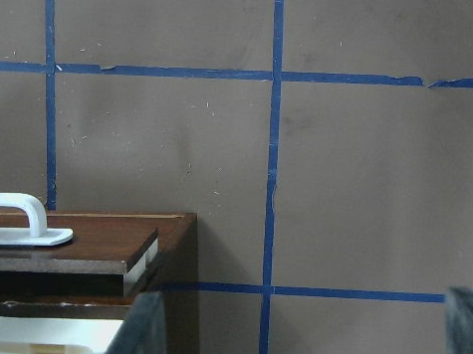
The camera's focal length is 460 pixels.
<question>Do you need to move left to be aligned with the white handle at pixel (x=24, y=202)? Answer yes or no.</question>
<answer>Yes.</answer>
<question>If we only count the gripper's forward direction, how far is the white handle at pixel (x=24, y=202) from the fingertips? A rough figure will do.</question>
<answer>About 8 in.</answer>
